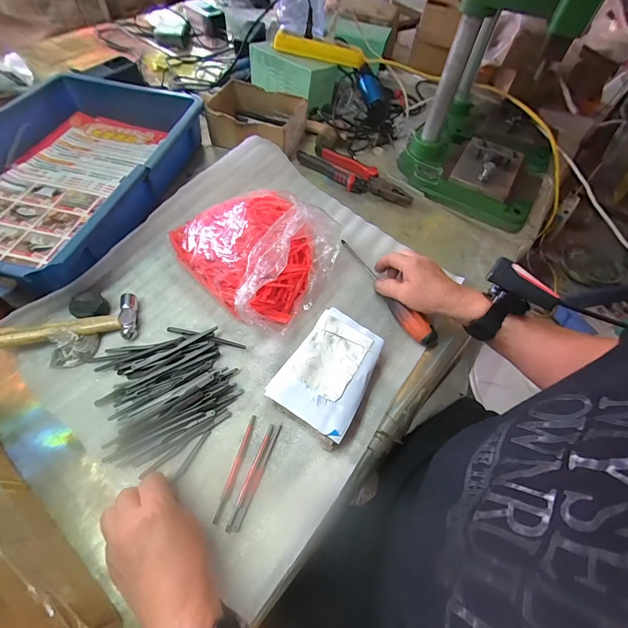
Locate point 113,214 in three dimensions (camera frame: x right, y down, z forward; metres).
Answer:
(-0.274, -0.136, 0.447)

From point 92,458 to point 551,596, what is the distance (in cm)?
38.3

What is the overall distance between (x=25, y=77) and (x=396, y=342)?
0.97 m

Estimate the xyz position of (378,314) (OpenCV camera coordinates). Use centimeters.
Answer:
(9.0, 0.0, 45.5)

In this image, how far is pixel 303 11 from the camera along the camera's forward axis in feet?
2.24

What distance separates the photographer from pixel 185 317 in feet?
1.41

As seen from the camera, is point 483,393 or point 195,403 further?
point 483,393

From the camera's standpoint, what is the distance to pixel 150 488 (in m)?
0.28

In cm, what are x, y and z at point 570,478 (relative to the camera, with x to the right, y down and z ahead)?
(14.7, 9.4, 18.7)

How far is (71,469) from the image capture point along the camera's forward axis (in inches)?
12.93

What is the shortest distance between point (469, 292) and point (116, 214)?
1.545ft

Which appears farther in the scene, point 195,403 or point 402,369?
point 402,369

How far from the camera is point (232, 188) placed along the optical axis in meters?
0.56

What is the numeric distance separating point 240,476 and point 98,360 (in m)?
0.22

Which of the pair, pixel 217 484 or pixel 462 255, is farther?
pixel 462 255

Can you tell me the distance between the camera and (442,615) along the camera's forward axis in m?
0.19

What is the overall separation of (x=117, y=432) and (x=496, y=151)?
2.332 feet

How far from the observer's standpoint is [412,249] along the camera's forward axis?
521 millimetres

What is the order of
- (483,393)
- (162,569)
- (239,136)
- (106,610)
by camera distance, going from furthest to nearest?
(483,393) > (239,136) > (106,610) > (162,569)

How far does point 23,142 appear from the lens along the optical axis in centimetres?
56.6

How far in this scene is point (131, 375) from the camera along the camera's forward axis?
1.227 feet

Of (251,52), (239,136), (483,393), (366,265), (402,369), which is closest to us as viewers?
(402,369)

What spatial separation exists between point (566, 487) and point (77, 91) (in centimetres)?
91.3
